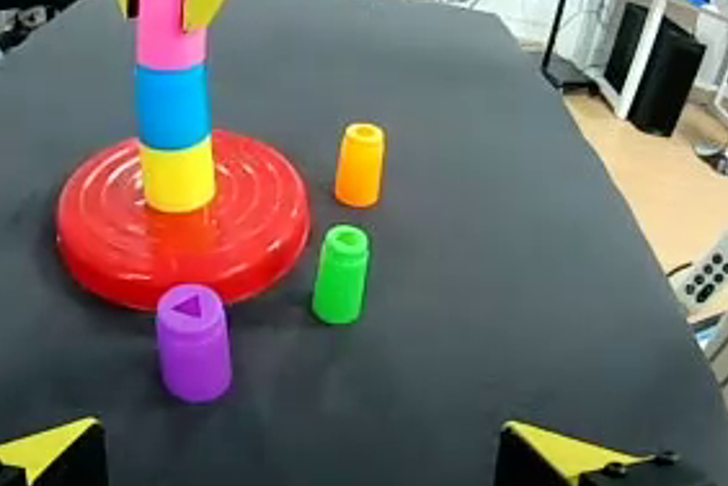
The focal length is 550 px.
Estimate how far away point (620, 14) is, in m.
2.734
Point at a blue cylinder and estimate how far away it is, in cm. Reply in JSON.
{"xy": [174, 96], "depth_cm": 29.3}
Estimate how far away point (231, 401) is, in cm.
26.2
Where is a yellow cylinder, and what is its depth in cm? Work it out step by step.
Pixel: (179, 179)
Edge pixels: (142, 181), (211, 173)
Span in pixels = sqrt((211 - 142)^2 + (181 - 173)^2) = 69 px
True span ≈ 4.4 cm
Distance from the camera = focal length * true span / span in pixels = 550 * 4.4 / 69 = 35.1 cm
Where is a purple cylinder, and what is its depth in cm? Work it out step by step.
Pixel: (189, 321)
Edge pixels: (158, 347), (227, 340)
Span in pixels = sqrt((227 - 158)^2 + (347 - 340)^2) = 69 px
True span ≈ 3.2 cm
Distance from the camera = focal length * true span / span in pixels = 550 * 3.2 / 69 = 25.5 cm
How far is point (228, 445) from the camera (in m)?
0.242
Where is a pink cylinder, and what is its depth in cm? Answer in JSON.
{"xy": [166, 45], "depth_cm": 27.6}
